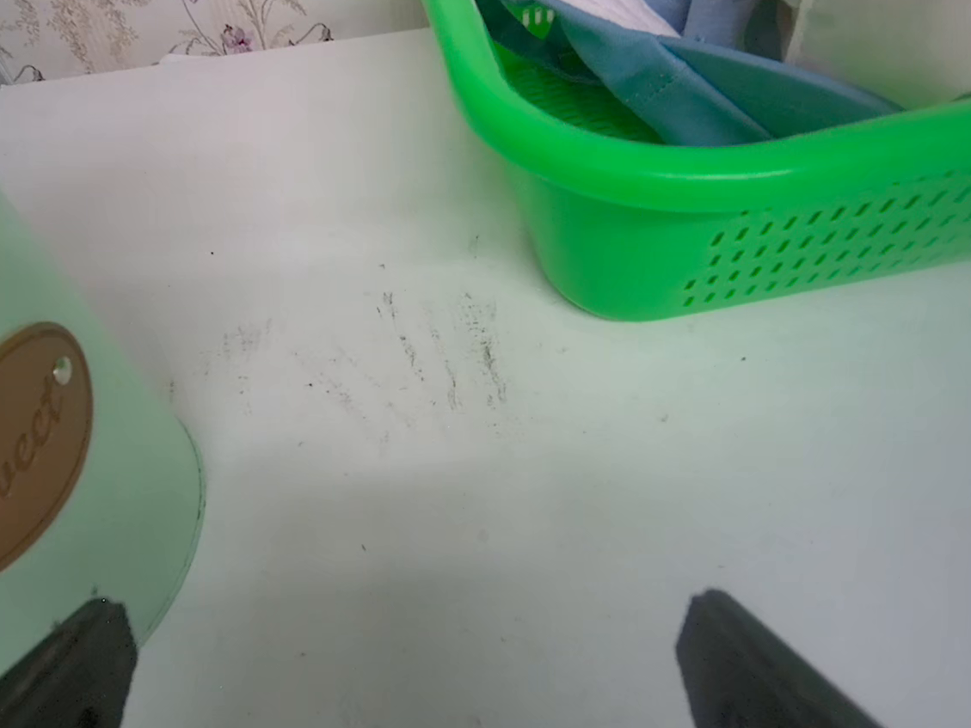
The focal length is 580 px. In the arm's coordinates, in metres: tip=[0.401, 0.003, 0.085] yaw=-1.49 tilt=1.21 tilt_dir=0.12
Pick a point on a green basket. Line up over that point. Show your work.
Green basket: at (667, 229)
Going straight down, the gripper lands at: (440, 711)
Offset right in the image: about 0.072 m
Offset up in the image: about 0.096 m
Image right, in the arm's axes = (cos(yaw), sin(yaw)) = (cos(-1.49), sin(-1.49)) = (0.081, -0.997)
Image up, in the arm's axes = (-sin(yaw), cos(yaw)) = (0.997, 0.081)
Move = offset right * image right + offset up * image up = 0.072 * (0.081, -0.997) + 0.096 * (0.997, 0.081) = (0.102, -0.064) m
Goal = tip + move = (0.401, 0.003) + (0.102, -0.064) = (0.503, -0.061) m
Distance to move = sqrt(0.102^2 + (-0.064)^2) = 0.120 m
Lined up before the move (within 0.02 m)? 0.120 >= 0.02, so no
